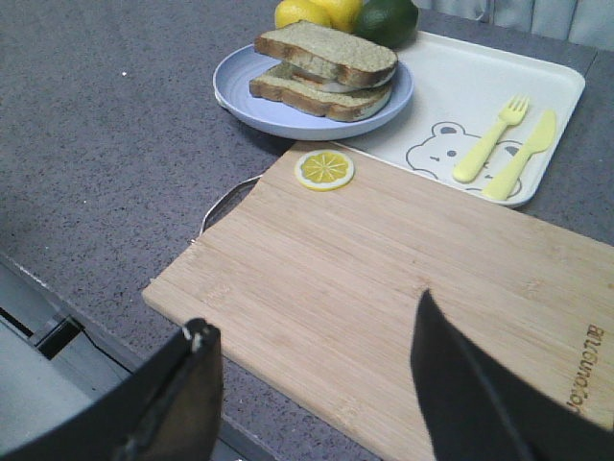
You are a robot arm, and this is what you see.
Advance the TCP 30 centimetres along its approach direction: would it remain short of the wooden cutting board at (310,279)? nope
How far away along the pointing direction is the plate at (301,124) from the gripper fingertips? 417 millimetres forward.
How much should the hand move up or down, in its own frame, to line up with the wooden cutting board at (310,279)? 108 millimetres down.
